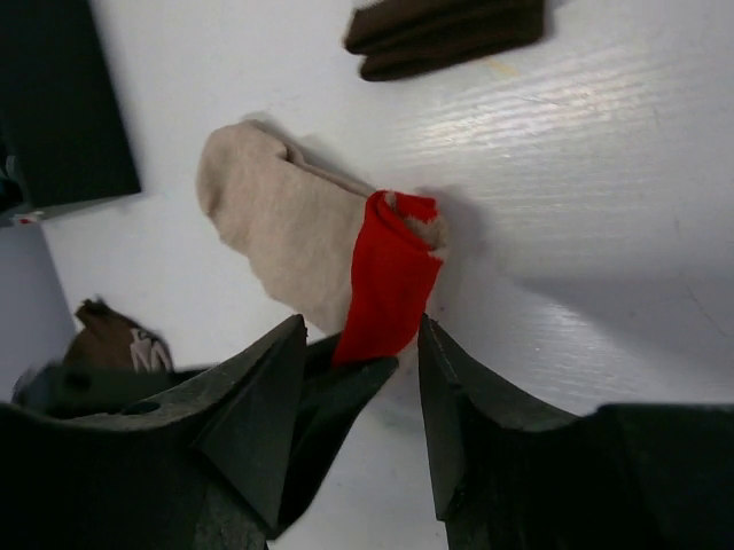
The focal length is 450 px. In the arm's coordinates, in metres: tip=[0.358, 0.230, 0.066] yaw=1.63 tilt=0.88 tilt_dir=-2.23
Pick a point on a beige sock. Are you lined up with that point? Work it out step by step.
Beige sock: pixel (281, 211)
Spot straight below the gripper: (413, 303)
Error right in the image ≈ -0.091 m
Error up in the image ≈ 0.021 m
Image right, in the arm's axes = (cos(yaw), sin(yaw)) = (cos(1.63), sin(1.63)) = (-0.059, 0.998)
Image up, in the arm's axes = (-sin(yaw), cos(yaw)) = (-0.998, -0.059)
Move = error right × image right + error up × image up = -0.091 × (-0.059, 0.998) + 0.021 × (-0.998, -0.059) = (-0.016, -0.092) m
New position = tip + move = (0.358, 0.230) + (-0.016, -0.092) = (0.342, 0.138) m
Distance to move = √((-0.016)² + (-0.092)²) = 0.093 m
Lined up (within 0.02 m)? 0.093 ≥ 0.02, so no
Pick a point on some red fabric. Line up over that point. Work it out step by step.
Red fabric: pixel (396, 268)
Spot straight below the gripper: (413, 303)
Error right in the image ≈ -0.003 m
Error up in the image ≈ 0.014 m
Image right, in the arm's axes = (cos(yaw), sin(yaw)) = (cos(1.63), sin(1.63)) = (-0.059, 0.998)
Image up, in the arm's axes = (-sin(yaw), cos(yaw)) = (-0.998, -0.059)
Move = error right × image right + error up × image up = -0.003 × (-0.059, 0.998) + 0.014 × (-0.998, -0.059) = (-0.014, -0.004) m
New position = tip + move = (0.358, 0.230) + (-0.014, -0.004) = (0.344, 0.226) m
Distance to move = √((-0.014)² + (-0.004)²) = 0.015 m
Lined up before moving (within 0.02 m)? 0.015 < 0.02, so yes
